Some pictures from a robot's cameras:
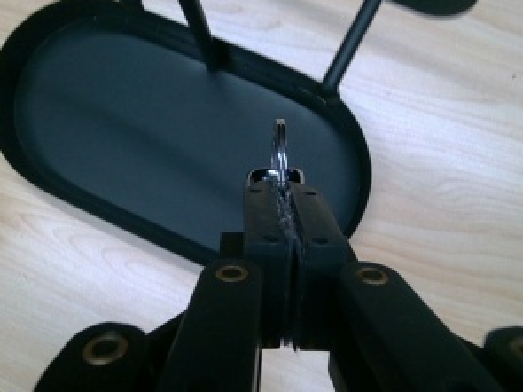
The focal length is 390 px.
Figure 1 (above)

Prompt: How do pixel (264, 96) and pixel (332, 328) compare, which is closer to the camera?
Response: Pixel (332, 328)

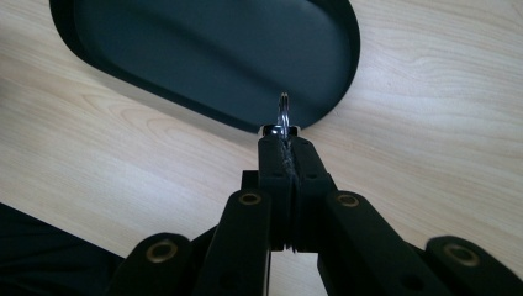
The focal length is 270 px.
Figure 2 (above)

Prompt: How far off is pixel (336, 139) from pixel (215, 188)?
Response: 12.7 centimeters

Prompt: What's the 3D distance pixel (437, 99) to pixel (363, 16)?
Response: 10.5 centimeters

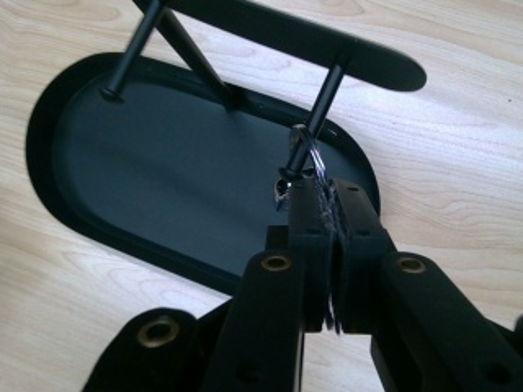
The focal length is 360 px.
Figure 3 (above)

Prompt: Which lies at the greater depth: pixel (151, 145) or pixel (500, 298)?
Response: Pixel (151, 145)

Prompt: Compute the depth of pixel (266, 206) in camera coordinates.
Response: 30.1 centimeters

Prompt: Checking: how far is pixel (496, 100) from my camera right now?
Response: 27.6 centimeters

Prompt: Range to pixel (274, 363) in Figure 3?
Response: 5.0 centimeters

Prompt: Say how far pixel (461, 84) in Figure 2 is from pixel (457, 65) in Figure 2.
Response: 1.8 centimeters

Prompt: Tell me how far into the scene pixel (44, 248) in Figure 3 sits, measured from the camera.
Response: 33.5 centimeters

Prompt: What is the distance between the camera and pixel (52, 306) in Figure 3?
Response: 33.0 centimeters

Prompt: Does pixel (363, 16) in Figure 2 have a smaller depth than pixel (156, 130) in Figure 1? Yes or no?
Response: Yes

